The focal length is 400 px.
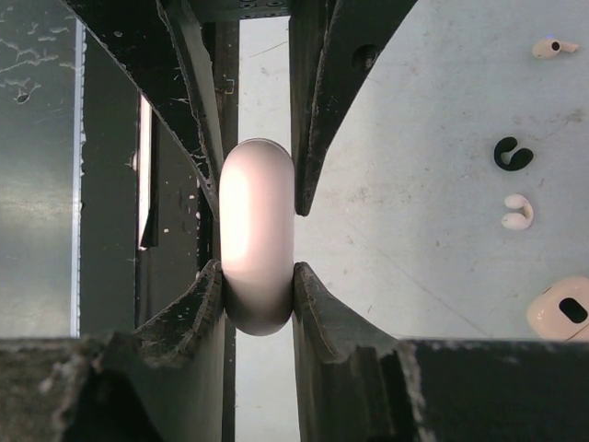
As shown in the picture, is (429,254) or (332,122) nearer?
(332,122)

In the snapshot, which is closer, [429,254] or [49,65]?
[429,254]

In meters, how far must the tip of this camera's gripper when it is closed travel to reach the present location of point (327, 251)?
0.19

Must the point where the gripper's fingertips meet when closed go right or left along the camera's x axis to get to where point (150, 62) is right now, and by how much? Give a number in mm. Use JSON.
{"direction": "left", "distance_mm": 24}

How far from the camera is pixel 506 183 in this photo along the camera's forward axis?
12.74 inches

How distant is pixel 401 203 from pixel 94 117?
0.29m

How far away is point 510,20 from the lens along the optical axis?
325mm

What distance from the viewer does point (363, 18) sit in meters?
0.10

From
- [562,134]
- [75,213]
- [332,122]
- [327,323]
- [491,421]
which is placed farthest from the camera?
[75,213]

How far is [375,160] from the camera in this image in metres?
0.34

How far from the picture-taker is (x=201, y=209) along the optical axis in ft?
1.15

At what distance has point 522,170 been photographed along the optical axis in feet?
1.06

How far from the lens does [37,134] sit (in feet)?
1.21

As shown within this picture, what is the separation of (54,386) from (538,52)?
377 mm

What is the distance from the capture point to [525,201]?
1.036 ft

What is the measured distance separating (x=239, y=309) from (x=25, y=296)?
346 mm

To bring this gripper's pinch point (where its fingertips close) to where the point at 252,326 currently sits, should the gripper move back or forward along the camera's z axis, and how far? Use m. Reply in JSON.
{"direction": "back", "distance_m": 0.020}

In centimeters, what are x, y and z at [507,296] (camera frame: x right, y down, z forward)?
(16.5, 5.9, 32.2)

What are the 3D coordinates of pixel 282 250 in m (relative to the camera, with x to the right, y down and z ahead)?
(-0.004, 0.009, 0.126)

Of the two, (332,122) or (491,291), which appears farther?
(491,291)

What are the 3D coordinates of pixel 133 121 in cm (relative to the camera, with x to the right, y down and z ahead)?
(-14.9, -9.2, 35.5)

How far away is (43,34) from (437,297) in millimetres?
439

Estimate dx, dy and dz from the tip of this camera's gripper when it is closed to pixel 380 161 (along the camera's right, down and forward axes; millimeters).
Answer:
(84, -67, 186)

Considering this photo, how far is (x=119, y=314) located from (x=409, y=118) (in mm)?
308

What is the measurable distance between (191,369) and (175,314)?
0.097 feet

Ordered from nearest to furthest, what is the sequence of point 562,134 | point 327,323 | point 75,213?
point 327,323
point 562,134
point 75,213

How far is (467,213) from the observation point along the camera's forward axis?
32.6 cm
